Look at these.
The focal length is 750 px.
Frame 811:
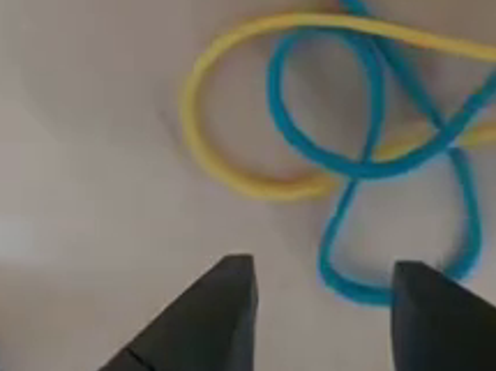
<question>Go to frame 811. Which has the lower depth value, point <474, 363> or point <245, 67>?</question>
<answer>point <474, 363></answer>
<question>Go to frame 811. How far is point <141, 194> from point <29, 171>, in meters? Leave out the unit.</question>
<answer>0.021</answer>
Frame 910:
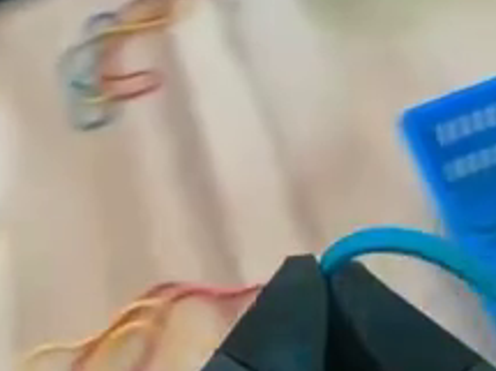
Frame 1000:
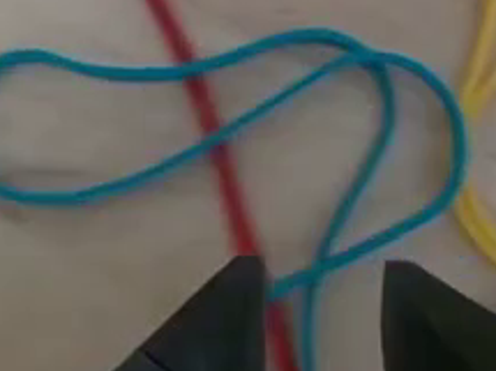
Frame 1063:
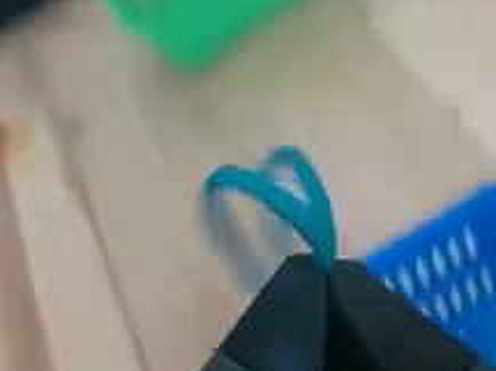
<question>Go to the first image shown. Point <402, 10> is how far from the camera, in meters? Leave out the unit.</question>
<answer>0.106</answer>
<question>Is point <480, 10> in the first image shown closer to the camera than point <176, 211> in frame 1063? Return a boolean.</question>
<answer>True</answer>
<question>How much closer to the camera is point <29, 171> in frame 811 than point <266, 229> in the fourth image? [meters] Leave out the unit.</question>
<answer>0.237</answer>
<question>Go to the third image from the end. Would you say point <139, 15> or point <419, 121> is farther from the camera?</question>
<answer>point <139, 15></answer>
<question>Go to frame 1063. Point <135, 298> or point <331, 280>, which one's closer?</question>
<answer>point <331, 280></answer>
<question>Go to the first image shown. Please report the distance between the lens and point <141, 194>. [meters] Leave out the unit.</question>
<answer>0.132</answer>
